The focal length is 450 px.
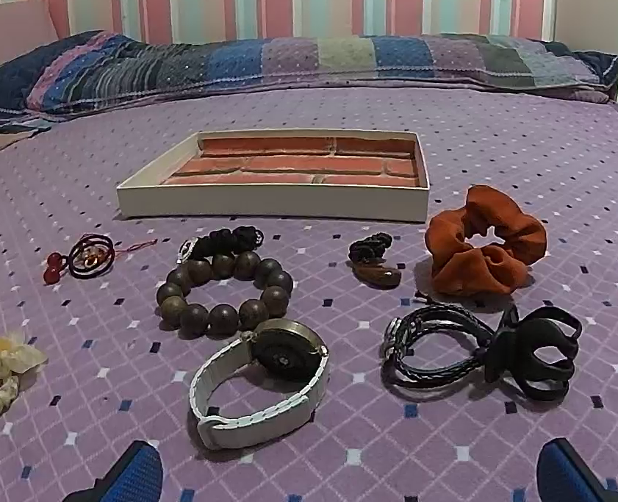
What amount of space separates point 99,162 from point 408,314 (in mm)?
647

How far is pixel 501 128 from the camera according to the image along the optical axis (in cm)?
74.7

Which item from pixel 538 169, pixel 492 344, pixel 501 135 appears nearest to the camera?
pixel 492 344

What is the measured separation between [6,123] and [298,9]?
3.896ft

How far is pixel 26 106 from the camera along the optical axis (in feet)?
4.28

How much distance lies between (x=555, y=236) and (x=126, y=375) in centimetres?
37.3

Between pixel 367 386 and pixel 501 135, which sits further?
pixel 501 135

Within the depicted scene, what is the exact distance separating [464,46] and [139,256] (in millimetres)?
1222

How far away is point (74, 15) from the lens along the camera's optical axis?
1.72 meters

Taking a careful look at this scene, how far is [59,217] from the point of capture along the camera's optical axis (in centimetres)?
50.6

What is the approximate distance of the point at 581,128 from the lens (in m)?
0.82

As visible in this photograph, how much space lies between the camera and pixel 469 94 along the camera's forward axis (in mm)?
1105

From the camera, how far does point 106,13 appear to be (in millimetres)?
1723

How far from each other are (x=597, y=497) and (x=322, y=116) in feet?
2.75

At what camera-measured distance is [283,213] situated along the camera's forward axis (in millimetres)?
441

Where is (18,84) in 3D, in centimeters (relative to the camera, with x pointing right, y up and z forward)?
(-104.0, 63.2, 131.4)

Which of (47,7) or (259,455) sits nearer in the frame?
(259,455)

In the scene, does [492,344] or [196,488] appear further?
[492,344]

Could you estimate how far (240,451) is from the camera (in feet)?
0.68

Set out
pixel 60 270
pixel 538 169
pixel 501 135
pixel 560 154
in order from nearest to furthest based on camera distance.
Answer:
pixel 60 270 < pixel 538 169 < pixel 560 154 < pixel 501 135

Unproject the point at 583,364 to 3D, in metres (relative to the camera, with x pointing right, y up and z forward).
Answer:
(0.162, -0.063, 0.227)

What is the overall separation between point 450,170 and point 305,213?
9.03 inches

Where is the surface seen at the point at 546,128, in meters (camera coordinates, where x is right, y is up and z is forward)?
(0.462, 0.260, 0.796)
